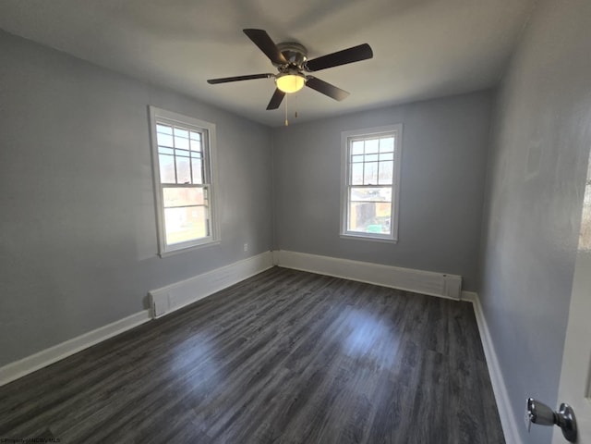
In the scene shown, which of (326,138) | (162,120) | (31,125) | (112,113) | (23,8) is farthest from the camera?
(326,138)

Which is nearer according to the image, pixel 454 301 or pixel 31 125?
pixel 31 125

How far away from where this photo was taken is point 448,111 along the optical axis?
10.2ft

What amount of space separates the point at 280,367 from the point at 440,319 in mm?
1878

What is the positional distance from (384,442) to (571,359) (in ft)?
4.23

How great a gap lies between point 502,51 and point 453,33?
595mm

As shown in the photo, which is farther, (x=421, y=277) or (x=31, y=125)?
(x=421, y=277)

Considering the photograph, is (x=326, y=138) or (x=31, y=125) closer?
(x=31, y=125)

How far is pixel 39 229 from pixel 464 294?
4.53 m

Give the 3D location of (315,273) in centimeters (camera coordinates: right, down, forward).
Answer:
(35, 91, 432)

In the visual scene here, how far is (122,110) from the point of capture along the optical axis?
2482 millimetres

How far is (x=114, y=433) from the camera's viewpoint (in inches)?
58.4

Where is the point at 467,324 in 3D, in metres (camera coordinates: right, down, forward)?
(1.85, 1.10, 2.63)

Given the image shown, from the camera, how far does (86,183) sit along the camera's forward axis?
2260 millimetres

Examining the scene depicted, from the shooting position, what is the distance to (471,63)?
2.29m

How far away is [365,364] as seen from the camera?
80.9 inches

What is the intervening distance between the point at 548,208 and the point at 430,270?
2.46 metres

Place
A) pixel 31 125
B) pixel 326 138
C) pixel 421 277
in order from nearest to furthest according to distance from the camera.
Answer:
pixel 31 125, pixel 421 277, pixel 326 138

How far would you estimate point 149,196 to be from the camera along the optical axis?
274cm

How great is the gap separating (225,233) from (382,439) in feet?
9.83

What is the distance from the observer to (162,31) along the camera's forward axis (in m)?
1.85

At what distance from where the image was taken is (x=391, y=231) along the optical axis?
143 inches

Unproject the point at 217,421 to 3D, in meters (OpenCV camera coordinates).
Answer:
(-0.50, 1.27, 1.56)
